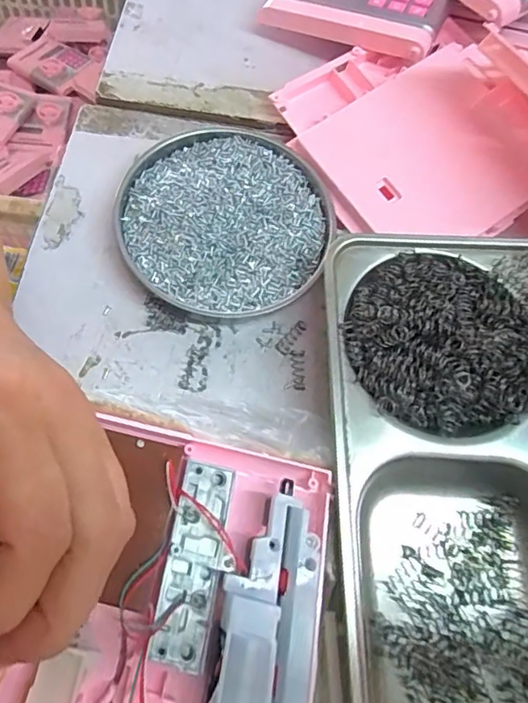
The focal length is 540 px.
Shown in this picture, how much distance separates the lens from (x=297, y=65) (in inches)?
15.57

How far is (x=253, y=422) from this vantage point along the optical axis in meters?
0.29

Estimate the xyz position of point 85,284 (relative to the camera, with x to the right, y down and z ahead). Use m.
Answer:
(-0.112, -0.045, 0.324)

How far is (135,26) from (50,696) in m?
0.43

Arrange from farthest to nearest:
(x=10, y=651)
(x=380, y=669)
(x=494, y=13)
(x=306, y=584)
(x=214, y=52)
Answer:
(x=214, y=52) > (x=494, y=13) > (x=380, y=669) > (x=306, y=584) > (x=10, y=651)

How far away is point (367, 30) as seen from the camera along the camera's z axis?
0.36m

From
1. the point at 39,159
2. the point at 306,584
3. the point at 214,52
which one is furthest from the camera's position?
the point at 39,159

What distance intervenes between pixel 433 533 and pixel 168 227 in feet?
0.71

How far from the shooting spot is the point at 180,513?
0.26 metres

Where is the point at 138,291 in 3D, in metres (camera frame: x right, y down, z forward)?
(-0.079, -0.040, 0.326)

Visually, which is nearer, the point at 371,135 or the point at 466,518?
the point at 466,518

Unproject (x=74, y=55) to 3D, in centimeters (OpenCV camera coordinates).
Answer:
(-42.2, -66.3, 104.6)

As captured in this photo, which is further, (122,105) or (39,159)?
(39,159)

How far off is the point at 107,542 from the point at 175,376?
150mm

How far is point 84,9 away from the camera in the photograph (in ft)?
3.68

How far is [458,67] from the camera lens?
361mm

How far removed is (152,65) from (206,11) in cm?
8.4

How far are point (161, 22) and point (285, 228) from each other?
0.22 metres

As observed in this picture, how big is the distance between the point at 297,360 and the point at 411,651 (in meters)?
0.14

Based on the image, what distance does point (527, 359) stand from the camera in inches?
11.08

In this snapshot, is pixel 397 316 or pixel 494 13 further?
pixel 494 13

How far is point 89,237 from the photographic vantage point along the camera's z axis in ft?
1.09

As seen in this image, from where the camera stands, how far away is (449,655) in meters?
0.30
